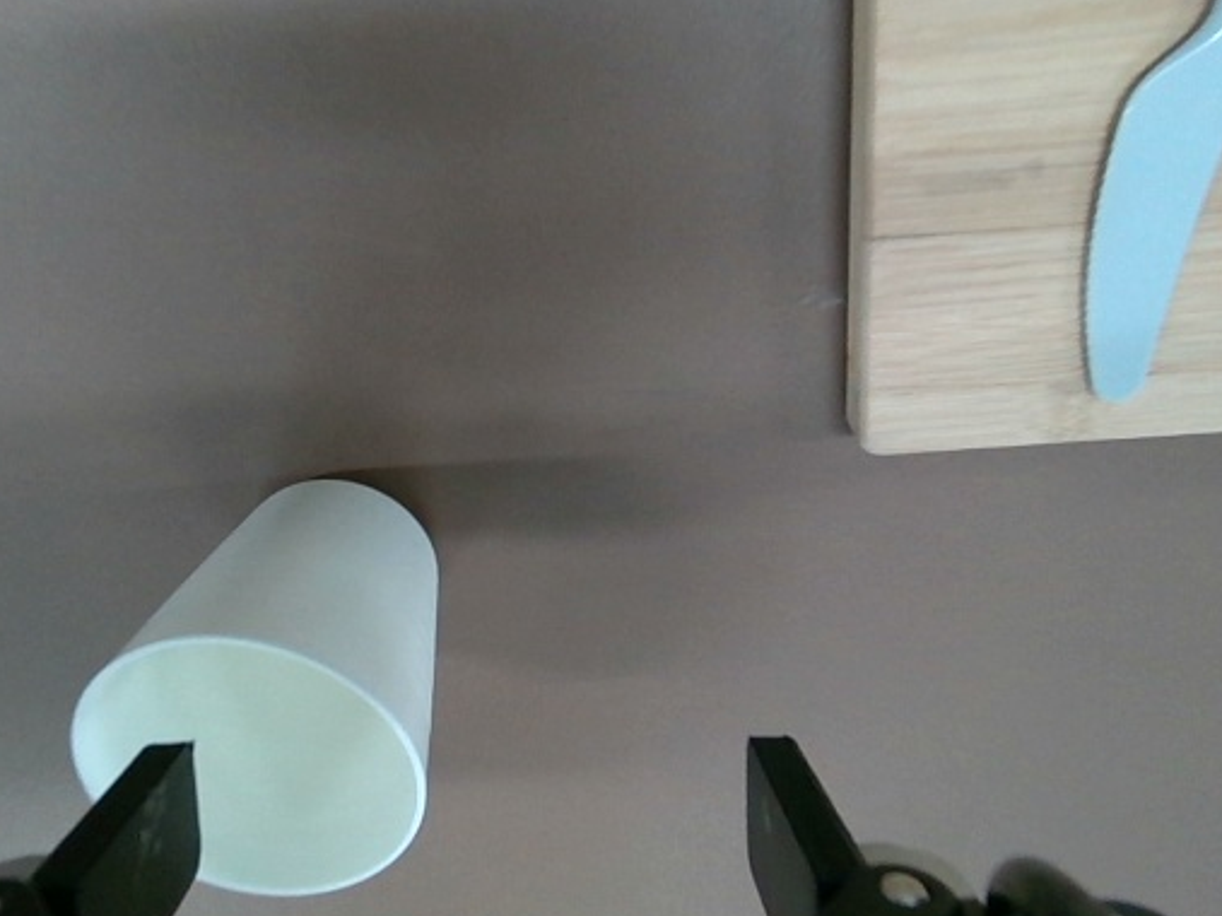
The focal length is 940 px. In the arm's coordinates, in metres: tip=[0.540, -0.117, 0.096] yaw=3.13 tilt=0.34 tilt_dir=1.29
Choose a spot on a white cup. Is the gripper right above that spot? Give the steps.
White cup: at (316, 565)
Spot straight below the gripper: (522, 481)
Offset right in the picture ≈ -0.043 m
Offset up in the picture ≈ 0.002 m
Picture right, in the arm's axes = (cos(yaw), sin(yaw)) = (cos(3.13), sin(3.13)) = (-1.000, 0.012)
Picture up, in the arm's axes = (-sin(yaw), cos(yaw)) = (-0.012, -1.000)
Move = offset right * picture right + offset up * picture up = -0.043 * (-1.000, 0.012) + 0.002 * (-0.012, -1.000) = (0.043, -0.003) m
Target = tip + move = (0.540, -0.117) + (0.043, -0.003) = (0.583, -0.120) m
Distance to move = sqrt(0.043^2 + (-0.003)^2) = 0.043 m
Lined up (within 0.02 m)? 0.043 >= 0.02, so no
